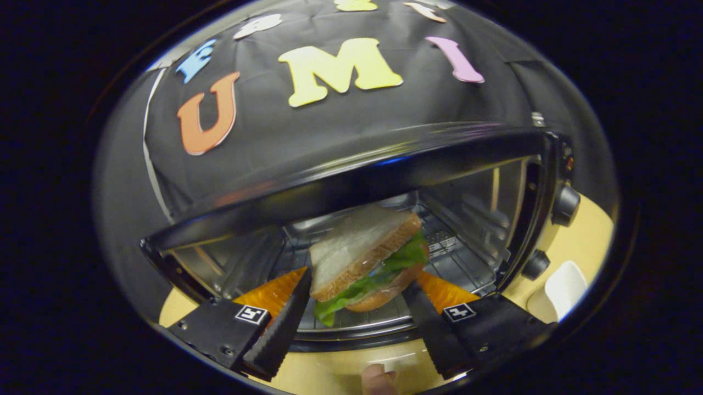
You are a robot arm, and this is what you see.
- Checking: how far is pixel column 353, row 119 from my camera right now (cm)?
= 46.5
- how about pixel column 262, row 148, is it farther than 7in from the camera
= yes
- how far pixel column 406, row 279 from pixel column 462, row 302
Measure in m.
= 0.048
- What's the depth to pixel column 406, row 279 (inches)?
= 4.5
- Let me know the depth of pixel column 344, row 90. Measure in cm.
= 42.9
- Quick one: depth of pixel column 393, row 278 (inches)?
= 4.4
